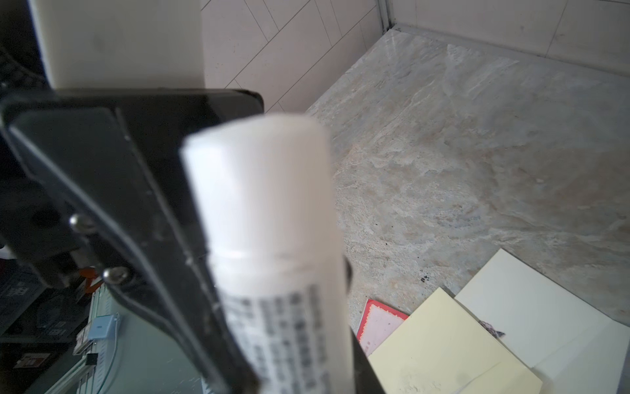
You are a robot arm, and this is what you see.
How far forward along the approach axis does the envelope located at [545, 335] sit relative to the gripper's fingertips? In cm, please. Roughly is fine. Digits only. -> 11
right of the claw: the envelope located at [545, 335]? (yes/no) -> Yes
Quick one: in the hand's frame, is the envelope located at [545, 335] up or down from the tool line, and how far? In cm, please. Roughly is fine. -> 15 down
